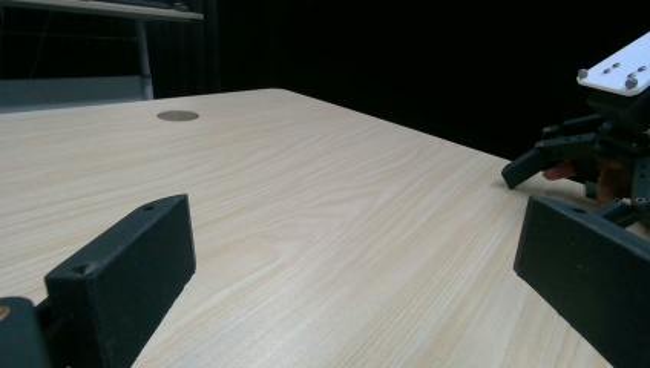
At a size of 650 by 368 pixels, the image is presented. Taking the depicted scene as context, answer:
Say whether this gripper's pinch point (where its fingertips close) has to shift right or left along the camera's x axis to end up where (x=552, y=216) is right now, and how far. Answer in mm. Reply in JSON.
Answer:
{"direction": "right", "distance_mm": 47}

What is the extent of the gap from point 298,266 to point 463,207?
0.17 m

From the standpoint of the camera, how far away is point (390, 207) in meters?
0.27

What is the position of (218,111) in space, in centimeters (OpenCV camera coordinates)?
(-14.7, -10.0, 45.7)

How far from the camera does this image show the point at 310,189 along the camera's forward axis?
28.5 centimetres

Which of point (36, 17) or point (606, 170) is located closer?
point (606, 170)

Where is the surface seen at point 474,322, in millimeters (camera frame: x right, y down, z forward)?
(78, 73, 173)

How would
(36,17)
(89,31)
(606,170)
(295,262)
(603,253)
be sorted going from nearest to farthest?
(603,253) → (295,262) → (606,170) → (36,17) → (89,31)

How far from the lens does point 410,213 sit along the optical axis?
26.7cm

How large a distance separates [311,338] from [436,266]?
0.10 meters

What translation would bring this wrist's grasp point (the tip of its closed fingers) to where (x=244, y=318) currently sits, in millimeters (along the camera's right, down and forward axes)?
(-48, 57, 46)

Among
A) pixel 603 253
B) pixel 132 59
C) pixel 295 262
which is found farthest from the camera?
pixel 132 59

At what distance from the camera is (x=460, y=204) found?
29.2 cm

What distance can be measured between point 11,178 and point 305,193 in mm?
219

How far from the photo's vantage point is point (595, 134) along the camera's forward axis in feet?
0.93

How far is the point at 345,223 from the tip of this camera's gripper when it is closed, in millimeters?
132

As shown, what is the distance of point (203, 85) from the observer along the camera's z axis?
2.47 m

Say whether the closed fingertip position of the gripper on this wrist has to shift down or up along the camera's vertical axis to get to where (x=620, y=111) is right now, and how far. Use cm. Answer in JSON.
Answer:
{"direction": "up", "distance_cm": 6.2}

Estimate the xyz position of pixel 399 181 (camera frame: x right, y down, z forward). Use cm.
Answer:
(7.1, -0.2, 32.0)

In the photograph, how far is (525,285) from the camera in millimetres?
203

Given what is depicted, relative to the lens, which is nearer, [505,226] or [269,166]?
[505,226]

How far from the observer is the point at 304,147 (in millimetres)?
369

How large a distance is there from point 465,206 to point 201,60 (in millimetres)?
2490

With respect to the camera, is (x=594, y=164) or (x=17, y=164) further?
(x=594, y=164)

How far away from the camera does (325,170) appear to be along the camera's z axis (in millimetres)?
322

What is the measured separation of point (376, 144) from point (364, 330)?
0.906 ft

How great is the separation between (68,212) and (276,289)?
0.15 metres
